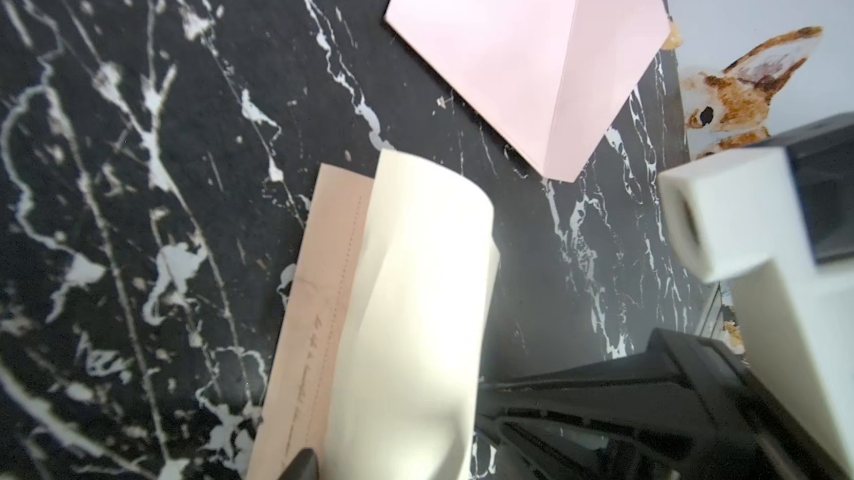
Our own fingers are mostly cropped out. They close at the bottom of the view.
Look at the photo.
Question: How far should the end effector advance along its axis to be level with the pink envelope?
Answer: Looks like 161 mm.

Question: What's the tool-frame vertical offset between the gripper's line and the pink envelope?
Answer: Looks like 107 mm up.

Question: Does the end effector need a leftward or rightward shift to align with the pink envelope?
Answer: Right.

